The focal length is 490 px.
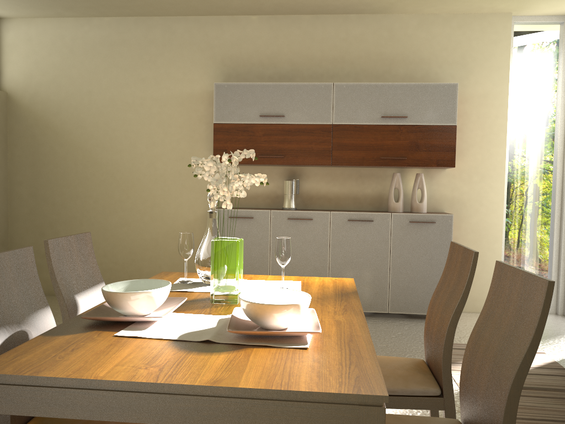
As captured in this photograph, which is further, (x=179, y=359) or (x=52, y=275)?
(x=52, y=275)

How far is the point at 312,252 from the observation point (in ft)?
15.6

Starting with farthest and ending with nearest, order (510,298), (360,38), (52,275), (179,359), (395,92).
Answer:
(360,38) > (395,92) > (52,275) > (510,298) > (179,359)

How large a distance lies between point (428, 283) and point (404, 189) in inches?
38.5

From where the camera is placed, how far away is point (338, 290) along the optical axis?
220 centimetres

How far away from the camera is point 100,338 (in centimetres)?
145

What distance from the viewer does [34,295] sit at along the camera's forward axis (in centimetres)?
173

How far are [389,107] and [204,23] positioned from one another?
211 cm

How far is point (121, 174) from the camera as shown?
5.24 metres

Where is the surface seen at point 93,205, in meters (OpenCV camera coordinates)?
(-2.04, -0.07, 5.28)

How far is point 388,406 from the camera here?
1917 millimetres

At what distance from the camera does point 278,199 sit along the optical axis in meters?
5.10

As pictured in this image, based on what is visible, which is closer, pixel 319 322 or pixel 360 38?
pixel 319 322

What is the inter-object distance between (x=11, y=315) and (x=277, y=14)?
422 centimetres

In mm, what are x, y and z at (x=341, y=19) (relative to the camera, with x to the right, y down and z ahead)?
(600, -1945, 4950)

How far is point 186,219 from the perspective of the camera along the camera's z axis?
5.20 meters

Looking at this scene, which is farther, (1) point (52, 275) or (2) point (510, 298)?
(1) point (52, 275)

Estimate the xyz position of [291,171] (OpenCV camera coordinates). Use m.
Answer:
(0.09, -0.42, 5.07)

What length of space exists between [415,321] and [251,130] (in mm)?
2407

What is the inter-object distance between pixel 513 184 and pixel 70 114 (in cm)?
471

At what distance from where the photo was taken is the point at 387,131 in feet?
15.2

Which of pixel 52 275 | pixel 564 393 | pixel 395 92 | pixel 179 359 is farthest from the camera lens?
pixel 395 92

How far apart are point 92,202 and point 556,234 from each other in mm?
4853
